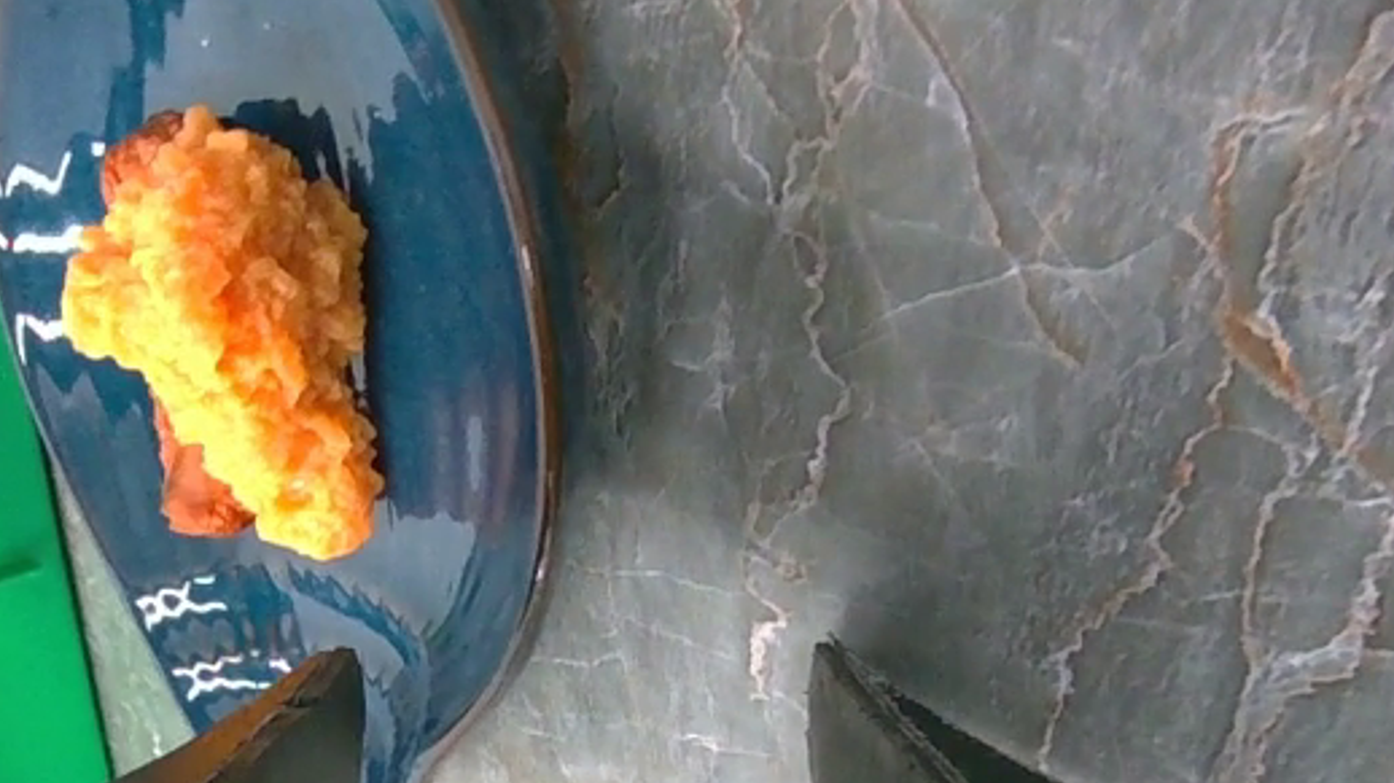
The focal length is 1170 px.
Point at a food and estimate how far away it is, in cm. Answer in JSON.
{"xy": [227, 324], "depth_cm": 15.7}
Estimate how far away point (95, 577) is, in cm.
34.4
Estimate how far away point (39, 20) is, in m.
0.187
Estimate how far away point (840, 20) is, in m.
0.122
